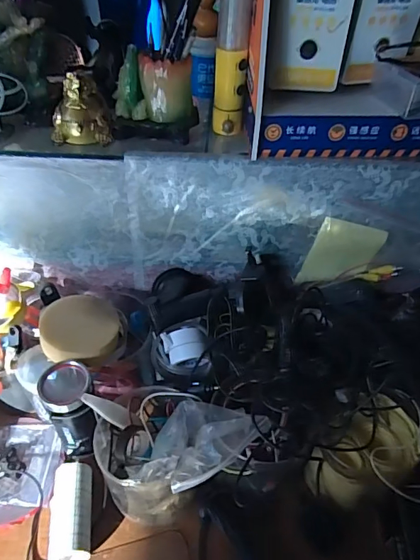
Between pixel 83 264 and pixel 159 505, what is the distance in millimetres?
330

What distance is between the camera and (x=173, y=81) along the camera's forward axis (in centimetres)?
51.3

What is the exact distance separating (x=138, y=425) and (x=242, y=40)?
18.54 inches

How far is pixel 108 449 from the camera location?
1.719ft

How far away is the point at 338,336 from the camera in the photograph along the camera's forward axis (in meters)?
0.575

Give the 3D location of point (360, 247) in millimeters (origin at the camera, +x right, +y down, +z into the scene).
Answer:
(201, -43, 592)

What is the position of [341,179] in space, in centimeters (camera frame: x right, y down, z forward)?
(15.9, -12.2, 53.9)

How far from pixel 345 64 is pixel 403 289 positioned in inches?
12.21

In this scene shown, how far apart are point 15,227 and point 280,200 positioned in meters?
0.356

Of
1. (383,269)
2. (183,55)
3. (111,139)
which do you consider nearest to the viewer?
(183,55)

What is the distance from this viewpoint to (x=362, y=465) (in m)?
0.512

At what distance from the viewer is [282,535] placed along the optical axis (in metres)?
0.521

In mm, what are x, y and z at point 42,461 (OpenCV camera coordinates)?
(-221, 240, 586)

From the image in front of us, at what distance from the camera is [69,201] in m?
0.570

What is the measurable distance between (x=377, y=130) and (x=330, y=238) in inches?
5.60

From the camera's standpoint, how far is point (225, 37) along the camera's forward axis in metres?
0.504

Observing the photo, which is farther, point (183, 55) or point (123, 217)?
point (123, 217)

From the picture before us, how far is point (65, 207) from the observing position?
576 millimetres

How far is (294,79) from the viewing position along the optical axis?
0.511m

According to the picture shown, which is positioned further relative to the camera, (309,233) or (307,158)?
(309,233)

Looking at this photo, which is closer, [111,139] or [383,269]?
[111,139]

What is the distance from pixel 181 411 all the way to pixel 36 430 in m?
0.232

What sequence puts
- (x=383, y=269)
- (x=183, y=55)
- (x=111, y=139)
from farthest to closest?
1. (x=383, y=269)
2. (x=111, y=139)
3. (x=183, y=55)
